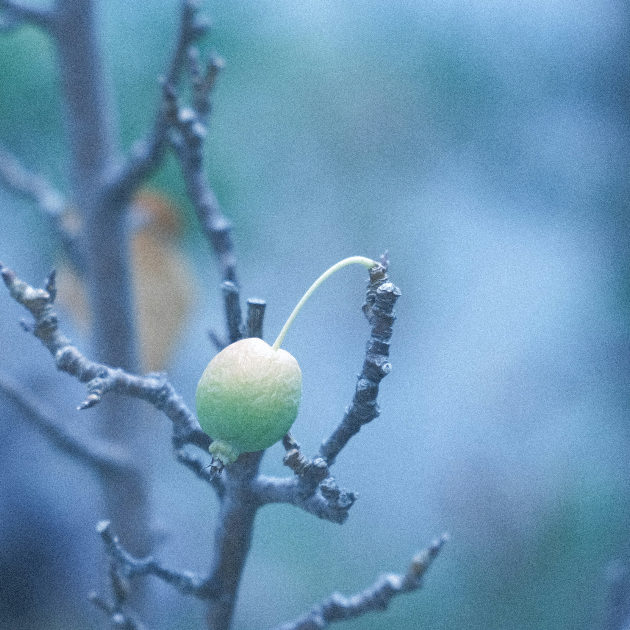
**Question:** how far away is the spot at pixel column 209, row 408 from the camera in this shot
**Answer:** Its depth is about 21.2 cm.

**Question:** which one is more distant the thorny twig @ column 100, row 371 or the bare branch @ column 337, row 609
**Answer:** My answer is the bare branch.

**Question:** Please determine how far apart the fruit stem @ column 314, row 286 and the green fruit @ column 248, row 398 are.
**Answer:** About 2.1 cm apart.

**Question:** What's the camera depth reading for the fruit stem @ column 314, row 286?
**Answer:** I'd estimate 21.8 cm.

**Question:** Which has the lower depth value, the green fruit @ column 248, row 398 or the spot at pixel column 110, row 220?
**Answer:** The green fruit @ column 248, row 398 is nearer.

